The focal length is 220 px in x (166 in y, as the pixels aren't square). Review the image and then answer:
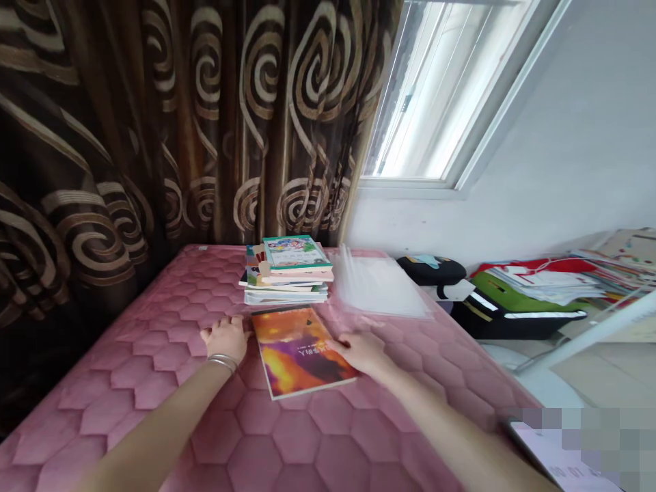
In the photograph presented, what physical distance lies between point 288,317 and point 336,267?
0.295 m

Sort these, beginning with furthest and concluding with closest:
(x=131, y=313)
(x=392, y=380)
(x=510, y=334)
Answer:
(x=510, y=334) → (x=131, y=313) → (x=392, y=380)

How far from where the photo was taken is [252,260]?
2.003 feet

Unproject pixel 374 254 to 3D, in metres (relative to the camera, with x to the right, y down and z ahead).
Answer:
(0.168, 0.044, 0.907)

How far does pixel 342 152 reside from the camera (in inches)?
27.73

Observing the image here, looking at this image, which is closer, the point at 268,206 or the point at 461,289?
the point at 268,206

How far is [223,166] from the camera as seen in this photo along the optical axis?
67.7 centimetres

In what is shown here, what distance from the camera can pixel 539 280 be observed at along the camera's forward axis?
139.6 centimetres

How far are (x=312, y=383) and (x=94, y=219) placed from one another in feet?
1.757

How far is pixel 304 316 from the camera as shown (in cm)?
50.6

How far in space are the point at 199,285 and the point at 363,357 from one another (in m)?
0.478

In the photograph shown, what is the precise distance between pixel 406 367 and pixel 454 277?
86.6 cm

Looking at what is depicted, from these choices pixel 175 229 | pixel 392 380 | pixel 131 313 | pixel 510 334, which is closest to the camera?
pixel 392 380

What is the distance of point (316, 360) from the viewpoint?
0.401 m

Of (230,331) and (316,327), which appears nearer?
(230,331)

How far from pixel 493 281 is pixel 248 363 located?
1475mm

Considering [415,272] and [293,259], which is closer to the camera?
[293,259]

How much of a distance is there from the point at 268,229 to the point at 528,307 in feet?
4.608

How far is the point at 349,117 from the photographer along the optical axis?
61.7 centimetres

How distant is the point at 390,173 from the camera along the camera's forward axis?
1.378m

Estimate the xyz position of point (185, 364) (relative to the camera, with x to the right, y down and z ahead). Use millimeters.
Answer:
(-262, 296, 350)

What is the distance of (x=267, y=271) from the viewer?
48.8cm

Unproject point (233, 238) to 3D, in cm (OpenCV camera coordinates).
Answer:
(-39.4, -3.9, 83.3)
